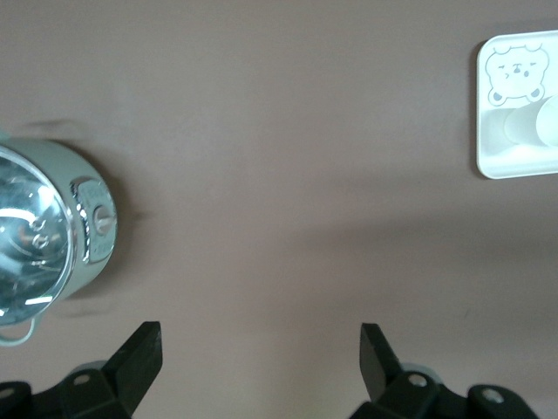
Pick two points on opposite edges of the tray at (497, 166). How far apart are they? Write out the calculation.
Actual size ≈ 22.3 cm
Edge pixels: (517, 34), (517, 176)
Size in pixels = 176 − 34 = 142 px
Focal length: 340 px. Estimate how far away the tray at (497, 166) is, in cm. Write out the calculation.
Distance from the camera = focal length × actual size / size in pixels = 340 × 22.3 / 142 = 53.4 cm
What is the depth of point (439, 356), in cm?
61.6
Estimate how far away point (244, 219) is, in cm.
56.0
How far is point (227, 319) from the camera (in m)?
0.587
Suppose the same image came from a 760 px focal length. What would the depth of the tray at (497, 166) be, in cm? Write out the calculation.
Distance from the camera = focal length × actual size / size in pixels = 760 × 22.3 / 142 = 119.4 cm
